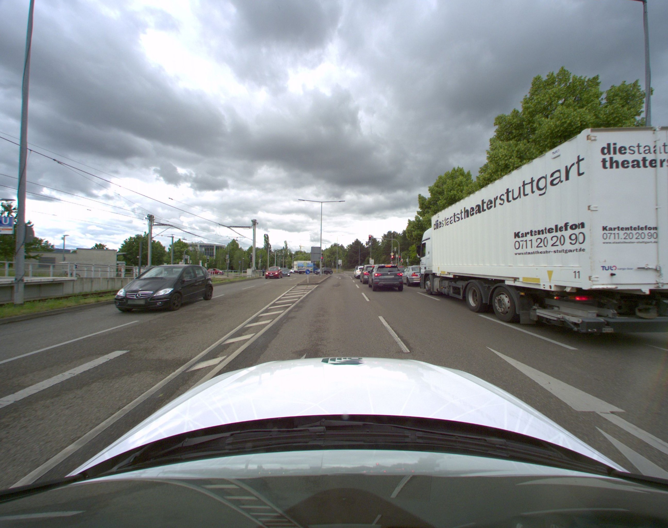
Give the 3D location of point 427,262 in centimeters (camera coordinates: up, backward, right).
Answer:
(0, -1235, 437)

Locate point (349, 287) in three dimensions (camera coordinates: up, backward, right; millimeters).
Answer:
(-1676, -17239, 749)

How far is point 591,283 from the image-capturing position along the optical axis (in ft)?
13.6

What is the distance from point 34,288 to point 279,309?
15016mm

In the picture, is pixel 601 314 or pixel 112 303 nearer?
pixel 601 314

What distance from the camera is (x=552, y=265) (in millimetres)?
4812

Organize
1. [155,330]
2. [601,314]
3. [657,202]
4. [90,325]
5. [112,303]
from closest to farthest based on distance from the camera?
[657,202]
[601,314]
[155,330]
[90,325]
[112,303]

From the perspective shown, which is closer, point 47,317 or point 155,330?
point 155,330

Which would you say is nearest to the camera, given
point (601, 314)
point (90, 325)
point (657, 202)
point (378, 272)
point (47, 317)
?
point (657, 202)

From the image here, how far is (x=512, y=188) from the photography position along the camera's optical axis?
19.2 feet

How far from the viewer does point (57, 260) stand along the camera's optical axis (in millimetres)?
30423

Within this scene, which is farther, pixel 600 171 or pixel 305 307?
pixel 305 307

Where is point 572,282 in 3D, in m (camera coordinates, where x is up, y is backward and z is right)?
(-0.35, -4.39, 4.11)

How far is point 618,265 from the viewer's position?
13.5 ft

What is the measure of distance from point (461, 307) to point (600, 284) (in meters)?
4.59

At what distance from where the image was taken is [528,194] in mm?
5424

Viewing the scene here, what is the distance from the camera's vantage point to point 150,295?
8.47 meters

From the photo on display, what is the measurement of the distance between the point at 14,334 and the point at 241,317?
4.86 m

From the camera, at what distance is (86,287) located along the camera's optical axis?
16.4 metres

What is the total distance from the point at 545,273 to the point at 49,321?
12.5m

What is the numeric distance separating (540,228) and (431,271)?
673 centimetres

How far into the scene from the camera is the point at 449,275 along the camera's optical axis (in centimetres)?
971

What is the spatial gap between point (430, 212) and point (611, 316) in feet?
89.5
